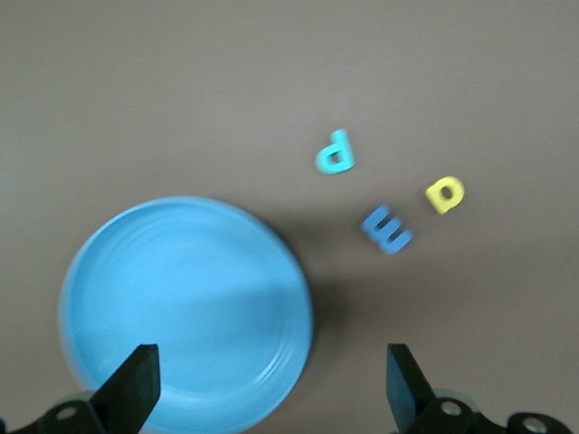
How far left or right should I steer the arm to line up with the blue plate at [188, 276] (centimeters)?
The side-to-side move that centers the gripper on the blue plate at [188, 276] is 8.1 cm left.

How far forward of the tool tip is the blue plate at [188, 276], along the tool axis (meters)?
Measured along the approach axis, the fingertips are short of the blue plate at [188, 276] by 0.152 m.

